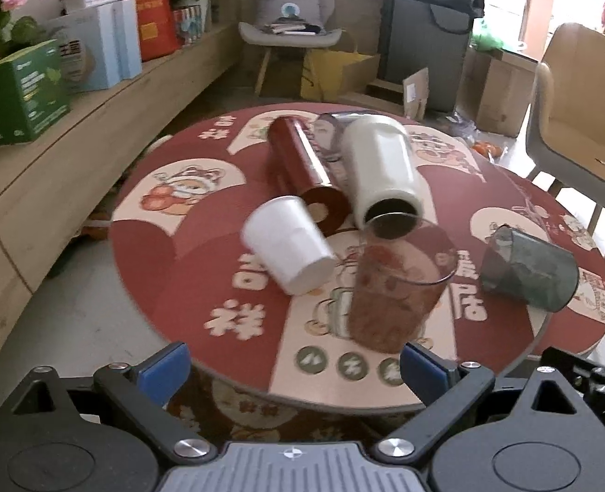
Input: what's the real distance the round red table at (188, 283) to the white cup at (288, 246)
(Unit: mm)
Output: That's roughly 100mm.
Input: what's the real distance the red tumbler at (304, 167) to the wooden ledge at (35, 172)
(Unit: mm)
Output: That's roughly 546mm.
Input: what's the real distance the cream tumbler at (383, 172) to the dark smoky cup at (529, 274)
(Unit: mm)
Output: That's roughly 172mm.
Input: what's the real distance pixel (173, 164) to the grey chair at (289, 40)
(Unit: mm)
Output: That's roughly 1120mm.
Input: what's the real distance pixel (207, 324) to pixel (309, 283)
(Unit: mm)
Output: That's roughly 89mm.
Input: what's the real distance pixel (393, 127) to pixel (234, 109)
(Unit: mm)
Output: That's roughly 1355mm.
